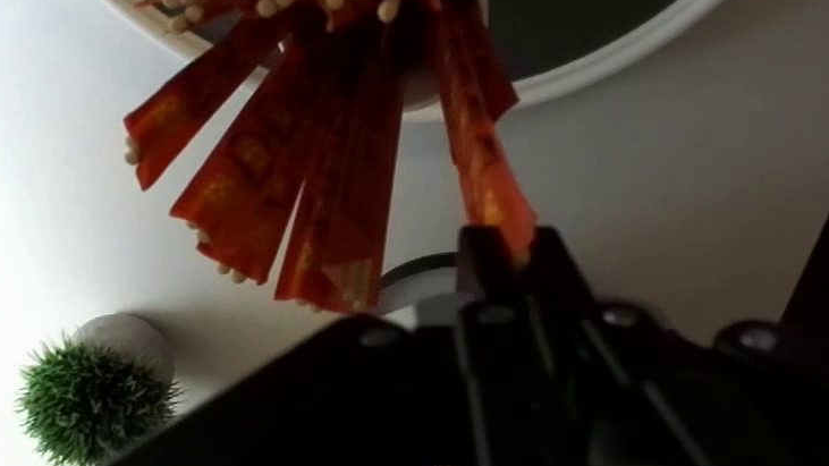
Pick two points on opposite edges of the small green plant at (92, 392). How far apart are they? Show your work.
Actual size ~ 9.7 cm
Opposite edges: (30, 433), (136, 364)
Size in pixels = sqrt((136 - 30)**2 + (433 - 364)**2) = 126 px
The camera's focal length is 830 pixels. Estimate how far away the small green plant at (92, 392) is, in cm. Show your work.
Distance from the camera = focal length * actual size / size in pixels = 830 * 9.7 / 126 = 63.9 cm
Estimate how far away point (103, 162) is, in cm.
57.8
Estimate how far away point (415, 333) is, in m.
0.13
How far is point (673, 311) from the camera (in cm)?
59.0
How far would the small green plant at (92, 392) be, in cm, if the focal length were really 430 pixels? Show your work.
Distance from the camera = focal length * actual size / size in pixels = 430 * 9.7 / 126 = 33.1 cm
